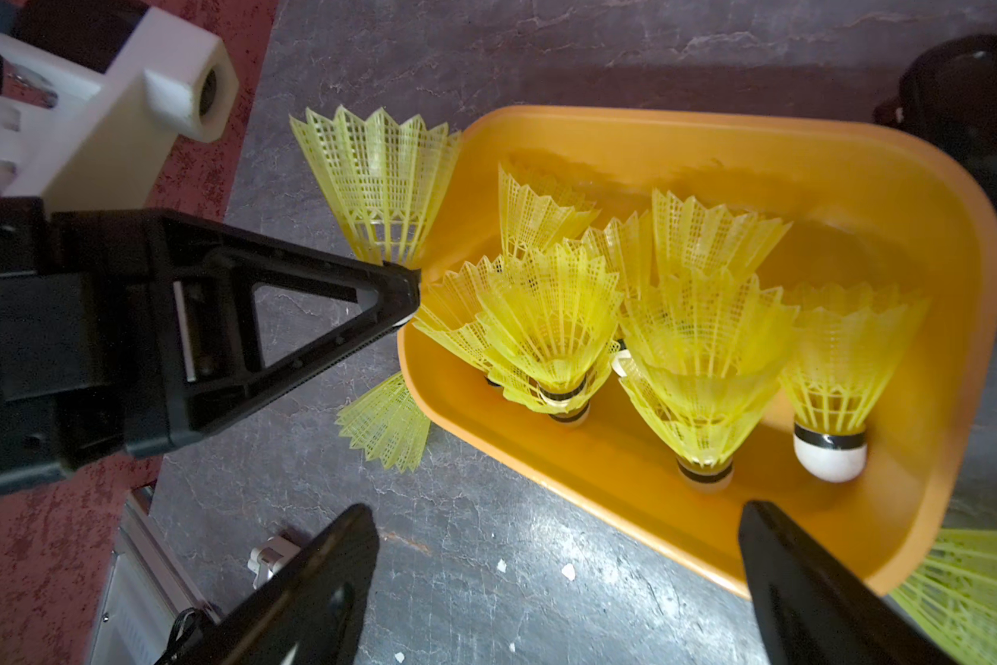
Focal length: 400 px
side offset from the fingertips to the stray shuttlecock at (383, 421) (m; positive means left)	0.115
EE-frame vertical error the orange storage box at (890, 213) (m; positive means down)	-0.046
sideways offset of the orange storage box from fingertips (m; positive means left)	-0.133
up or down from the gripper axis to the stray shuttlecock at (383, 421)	down
